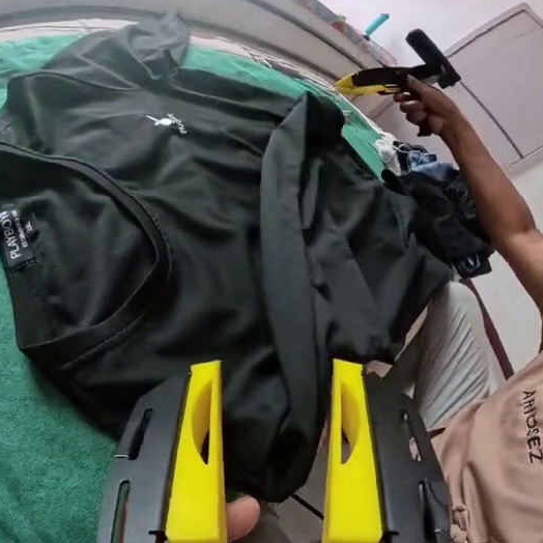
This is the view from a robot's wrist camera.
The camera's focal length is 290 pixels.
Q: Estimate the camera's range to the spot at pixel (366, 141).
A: 97.0 cm
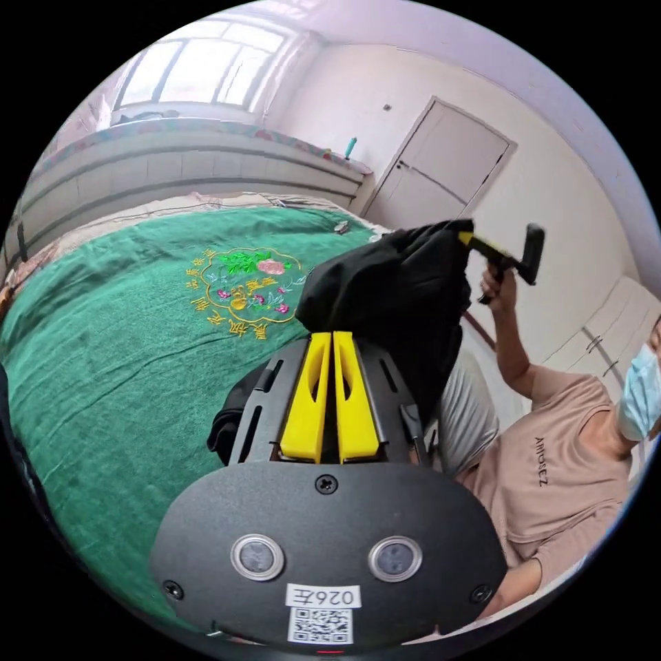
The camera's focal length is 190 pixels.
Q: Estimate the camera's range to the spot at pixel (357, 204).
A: 243.0 cm
